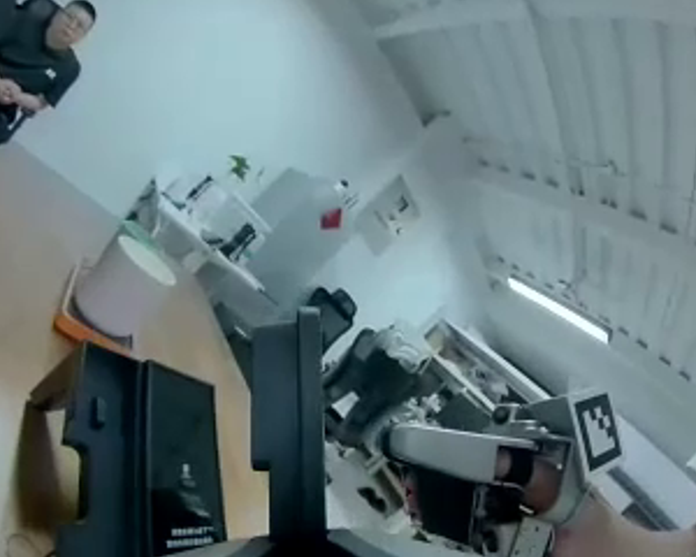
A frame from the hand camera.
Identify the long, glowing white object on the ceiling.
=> It is a tube-style ceiling light.
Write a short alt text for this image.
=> Tilted view of a cluttered room with a seated person and equipment
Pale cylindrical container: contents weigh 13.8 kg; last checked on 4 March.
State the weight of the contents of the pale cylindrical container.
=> 13.8 kg
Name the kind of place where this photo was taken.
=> A cluttered indoor workshop or office
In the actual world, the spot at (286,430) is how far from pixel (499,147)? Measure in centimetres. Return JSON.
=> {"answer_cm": 318.6}
